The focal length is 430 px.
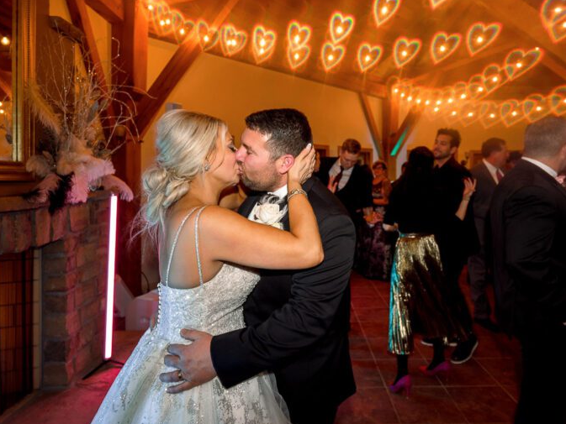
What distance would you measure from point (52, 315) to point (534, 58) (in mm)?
10471

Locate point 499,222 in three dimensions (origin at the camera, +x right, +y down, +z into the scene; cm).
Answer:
(103, 5, 208)

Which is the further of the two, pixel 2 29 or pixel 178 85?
pixel 178 85

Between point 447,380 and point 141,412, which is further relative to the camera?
point 447,380

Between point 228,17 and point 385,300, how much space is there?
5.01 meters

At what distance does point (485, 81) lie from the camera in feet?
35.7

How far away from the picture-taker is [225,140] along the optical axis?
1.60 m

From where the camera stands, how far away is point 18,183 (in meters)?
2.61

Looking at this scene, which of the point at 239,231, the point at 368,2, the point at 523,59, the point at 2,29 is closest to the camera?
the point at 239,231

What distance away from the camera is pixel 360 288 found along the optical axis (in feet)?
19.6

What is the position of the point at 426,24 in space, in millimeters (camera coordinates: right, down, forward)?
(2962, -3880, 8841)

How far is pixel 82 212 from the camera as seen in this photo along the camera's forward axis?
3137 millimetres

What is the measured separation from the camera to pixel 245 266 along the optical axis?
1450 mm

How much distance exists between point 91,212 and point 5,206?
39.6 inches

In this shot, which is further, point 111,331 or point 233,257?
point 111,331

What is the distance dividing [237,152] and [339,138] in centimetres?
868

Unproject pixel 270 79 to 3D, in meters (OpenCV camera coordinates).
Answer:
(-0.25, -2.54, 8.11)

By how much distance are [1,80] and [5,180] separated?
0.58 metres

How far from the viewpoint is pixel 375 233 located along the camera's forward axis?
6.41 meters

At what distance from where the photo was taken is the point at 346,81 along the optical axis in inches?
386

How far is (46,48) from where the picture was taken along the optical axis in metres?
2.86

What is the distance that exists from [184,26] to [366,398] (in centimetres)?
527

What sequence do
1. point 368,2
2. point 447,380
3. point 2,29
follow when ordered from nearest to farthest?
1. point 2,29
2. point 447,380
3. point 368,2
